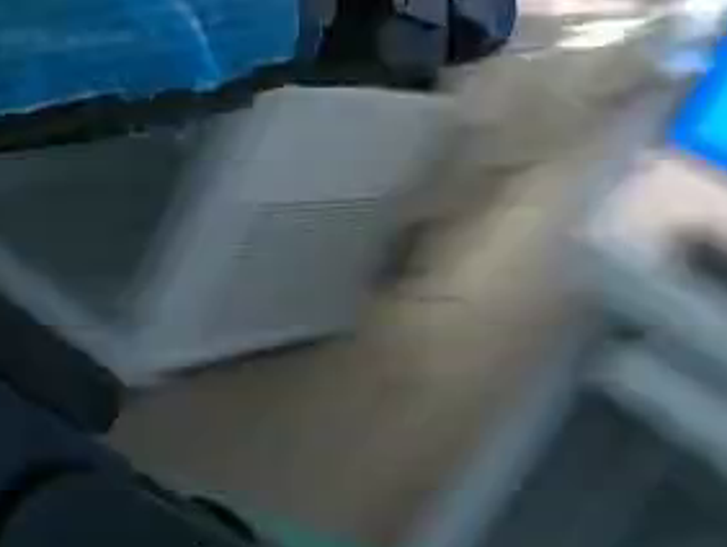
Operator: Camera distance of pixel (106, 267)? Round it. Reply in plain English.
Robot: Roughly 1.7 m from the viewpoint.
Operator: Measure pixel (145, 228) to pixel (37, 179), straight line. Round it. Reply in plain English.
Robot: About 0.2 m.
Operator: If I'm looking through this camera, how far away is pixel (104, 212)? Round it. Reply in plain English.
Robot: Pixel (104, 212) sits about 1.7 m away.
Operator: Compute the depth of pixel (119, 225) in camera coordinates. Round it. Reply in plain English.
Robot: Depth: 1.7 m.
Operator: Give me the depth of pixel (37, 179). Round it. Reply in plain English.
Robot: Approximately 1.7 m.
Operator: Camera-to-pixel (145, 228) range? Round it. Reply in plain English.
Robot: Looks like 1.7 m.
